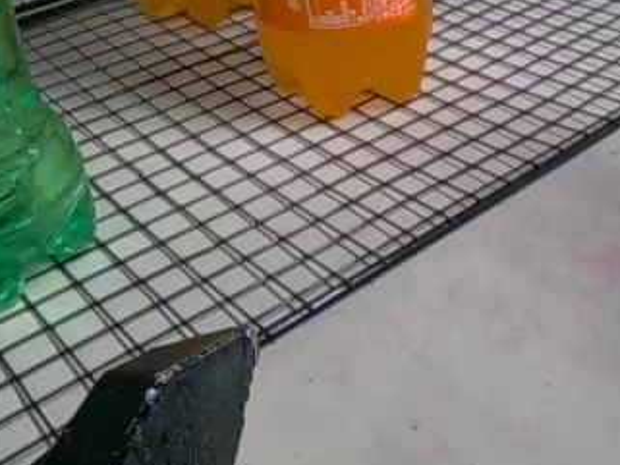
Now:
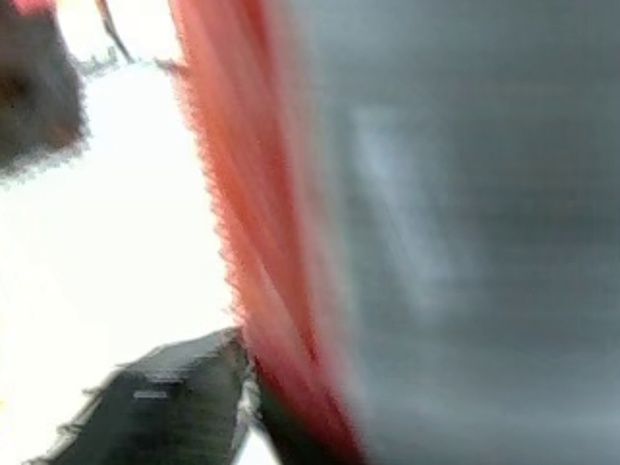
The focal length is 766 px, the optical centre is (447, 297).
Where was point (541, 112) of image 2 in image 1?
out of view
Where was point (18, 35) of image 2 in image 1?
out of view
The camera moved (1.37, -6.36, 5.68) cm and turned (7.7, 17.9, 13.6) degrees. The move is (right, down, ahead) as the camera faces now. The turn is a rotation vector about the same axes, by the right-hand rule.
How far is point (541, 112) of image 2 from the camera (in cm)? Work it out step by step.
Same point in image 1: out of view, so can't triangulate
Depth: about 5.2 cm
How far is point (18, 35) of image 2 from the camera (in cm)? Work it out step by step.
Same point in image 1: out of view, so can't triangulate
Depth: about 28.9 cm
